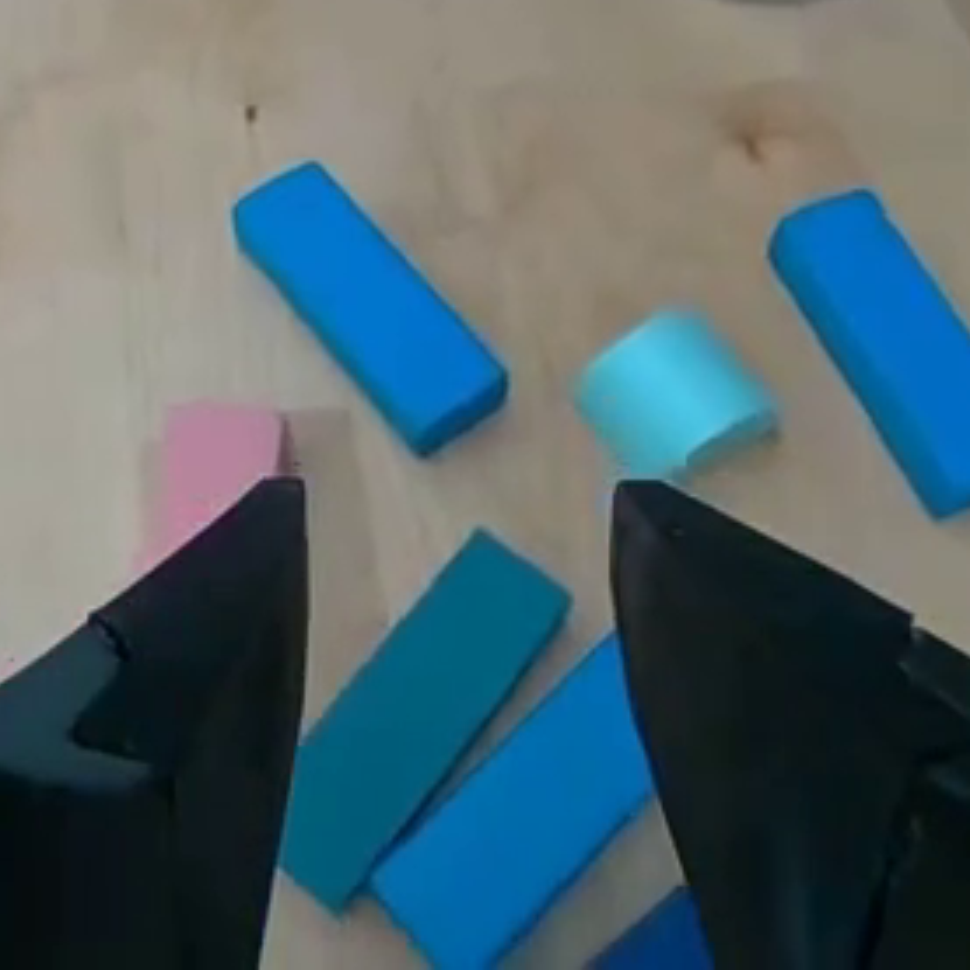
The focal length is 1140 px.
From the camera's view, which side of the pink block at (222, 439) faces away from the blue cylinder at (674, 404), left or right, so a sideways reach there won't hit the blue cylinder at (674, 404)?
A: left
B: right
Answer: A
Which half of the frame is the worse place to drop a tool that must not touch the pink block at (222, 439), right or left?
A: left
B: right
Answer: A
